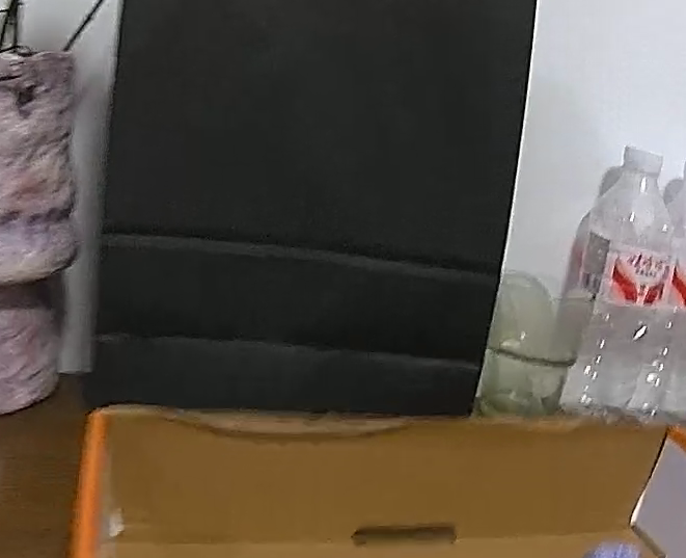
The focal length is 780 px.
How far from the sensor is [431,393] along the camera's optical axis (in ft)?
1.669

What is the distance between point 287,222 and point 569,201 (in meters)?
0.264

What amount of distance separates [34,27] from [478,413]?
44.4cm

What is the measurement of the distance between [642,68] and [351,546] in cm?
45.7

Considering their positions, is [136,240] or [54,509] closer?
[54,509]

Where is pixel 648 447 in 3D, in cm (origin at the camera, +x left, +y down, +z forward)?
(-18.2, 9.1, 42.7)

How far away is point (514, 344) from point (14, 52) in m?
0.409

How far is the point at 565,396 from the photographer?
2.023 feet

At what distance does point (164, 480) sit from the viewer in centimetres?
35.4

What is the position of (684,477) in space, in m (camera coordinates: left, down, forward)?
(-0.199, 0.104, 0.407)

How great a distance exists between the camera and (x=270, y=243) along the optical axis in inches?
18.75

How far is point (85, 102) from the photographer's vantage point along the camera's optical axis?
0.520 m

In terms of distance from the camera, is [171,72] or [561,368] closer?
[171,72]

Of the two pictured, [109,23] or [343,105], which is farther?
[109,23]

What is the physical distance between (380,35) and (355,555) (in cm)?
30.1

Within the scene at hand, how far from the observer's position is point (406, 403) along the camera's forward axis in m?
0.507

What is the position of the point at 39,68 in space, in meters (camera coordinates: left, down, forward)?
(0.177, -0.135, 0.435)

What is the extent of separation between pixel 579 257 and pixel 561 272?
0.024 meters

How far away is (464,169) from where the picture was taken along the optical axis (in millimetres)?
478

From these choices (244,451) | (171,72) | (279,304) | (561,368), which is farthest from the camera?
(561,368)

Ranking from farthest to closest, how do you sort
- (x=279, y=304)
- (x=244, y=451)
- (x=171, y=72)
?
(x=279, y=304) > (x=171, y=72) > (x=244, y=451)

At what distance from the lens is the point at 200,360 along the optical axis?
18.85 inches

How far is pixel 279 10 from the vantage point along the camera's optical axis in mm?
451
